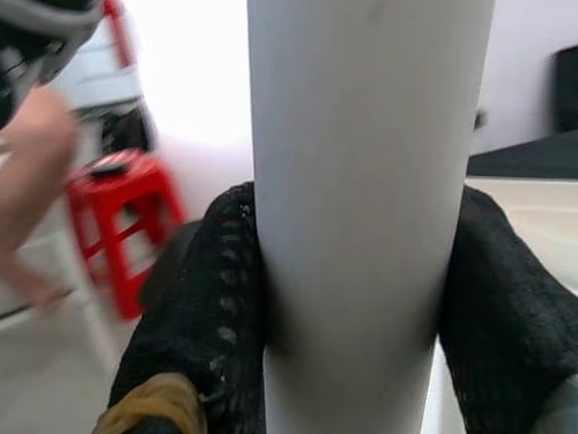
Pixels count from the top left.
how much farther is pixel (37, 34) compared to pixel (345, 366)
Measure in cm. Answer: It's 12.8 cm farther away.
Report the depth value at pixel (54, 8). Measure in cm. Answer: Maybe 19.8 cm.
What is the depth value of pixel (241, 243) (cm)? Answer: About 7.3 cm.
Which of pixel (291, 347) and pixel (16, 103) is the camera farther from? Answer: Pixel (16, 103) is further away.
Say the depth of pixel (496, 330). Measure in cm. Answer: It's 6.2 cm away.
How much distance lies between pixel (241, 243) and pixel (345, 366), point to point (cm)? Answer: About 2.5 cm apart.
